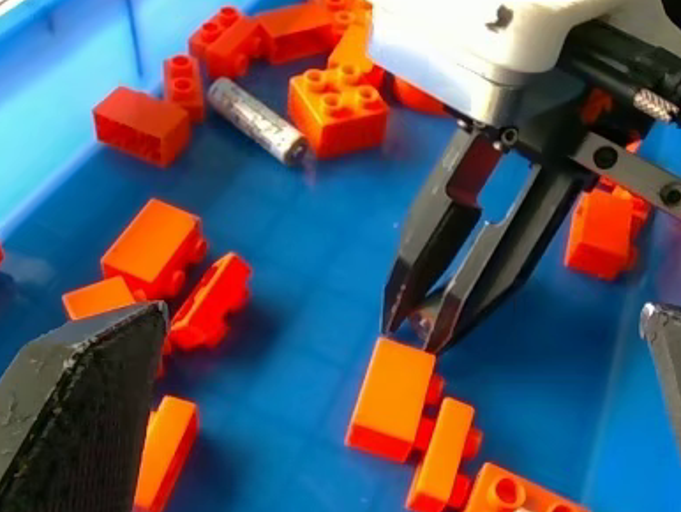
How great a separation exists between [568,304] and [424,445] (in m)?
0.080

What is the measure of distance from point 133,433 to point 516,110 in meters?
0.101

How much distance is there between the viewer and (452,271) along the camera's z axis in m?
0.235

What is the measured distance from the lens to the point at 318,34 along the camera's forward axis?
0.297 m

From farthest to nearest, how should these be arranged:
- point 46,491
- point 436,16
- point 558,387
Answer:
point 558,387 > point 436,16 > point 46,491

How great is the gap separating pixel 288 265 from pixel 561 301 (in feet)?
0.306

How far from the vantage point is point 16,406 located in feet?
0.216

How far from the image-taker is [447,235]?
0.703ft

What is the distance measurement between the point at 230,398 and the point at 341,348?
37 mm

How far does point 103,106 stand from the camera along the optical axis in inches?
9.66

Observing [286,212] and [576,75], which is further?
[286,212]

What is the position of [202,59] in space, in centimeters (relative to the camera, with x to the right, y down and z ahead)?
(-5.6, -8.0, 28.5)

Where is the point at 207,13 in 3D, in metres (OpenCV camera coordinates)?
(-0.055, -0.101, 0.291)

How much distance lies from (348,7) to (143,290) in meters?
0.175

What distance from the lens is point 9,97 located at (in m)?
0.209

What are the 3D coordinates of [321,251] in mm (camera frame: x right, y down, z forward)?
(-6, -1, 236)

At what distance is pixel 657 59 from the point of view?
14.0cm

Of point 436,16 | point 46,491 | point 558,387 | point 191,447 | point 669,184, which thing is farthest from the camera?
point 558,387

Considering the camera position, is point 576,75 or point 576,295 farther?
point 576,295

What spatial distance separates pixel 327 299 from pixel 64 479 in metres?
0.159

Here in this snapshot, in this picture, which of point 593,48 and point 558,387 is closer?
point 593,48

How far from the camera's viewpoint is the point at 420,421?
19.1 centimetres

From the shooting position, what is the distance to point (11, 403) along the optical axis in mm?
67
